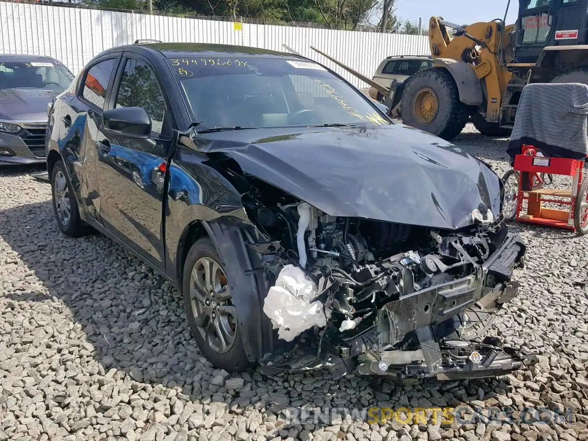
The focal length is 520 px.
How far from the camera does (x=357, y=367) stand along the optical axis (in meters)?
2.63

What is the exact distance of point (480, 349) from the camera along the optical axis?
2.96 meters

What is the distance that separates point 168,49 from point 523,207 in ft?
17.0

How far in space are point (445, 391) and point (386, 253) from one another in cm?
87

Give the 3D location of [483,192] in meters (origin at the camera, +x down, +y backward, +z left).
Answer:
(-0.17, -3.20, -1.16)

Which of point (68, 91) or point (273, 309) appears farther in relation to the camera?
point (68, 91)

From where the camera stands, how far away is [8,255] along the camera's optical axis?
16.7 feet

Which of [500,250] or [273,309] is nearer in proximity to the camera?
[273,309]

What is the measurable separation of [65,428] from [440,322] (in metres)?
2.03

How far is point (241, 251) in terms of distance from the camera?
282 cm

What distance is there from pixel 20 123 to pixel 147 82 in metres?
5.40

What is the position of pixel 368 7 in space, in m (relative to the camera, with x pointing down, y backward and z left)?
(-14.76, -36.12, -5.15)

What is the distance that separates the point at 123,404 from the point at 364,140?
83.5 inches

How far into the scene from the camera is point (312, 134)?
3.42m

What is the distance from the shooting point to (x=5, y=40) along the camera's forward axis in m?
16.0

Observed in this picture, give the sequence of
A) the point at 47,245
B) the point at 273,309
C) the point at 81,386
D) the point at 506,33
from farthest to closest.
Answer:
the point at 506,33
the point at 47,245
the point at 81,386
the point at 273,309

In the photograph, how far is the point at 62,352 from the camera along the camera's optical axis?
11.0 ft

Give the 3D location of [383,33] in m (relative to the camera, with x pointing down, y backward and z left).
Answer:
(-8.80, -24.62, -4.20)

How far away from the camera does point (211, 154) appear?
10.1ft

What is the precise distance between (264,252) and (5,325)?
2179 millimetres

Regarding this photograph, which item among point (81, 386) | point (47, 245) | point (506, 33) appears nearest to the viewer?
point (81, 386)

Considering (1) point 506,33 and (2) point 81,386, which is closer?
(2) point 81,386

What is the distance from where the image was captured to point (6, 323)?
373 cm
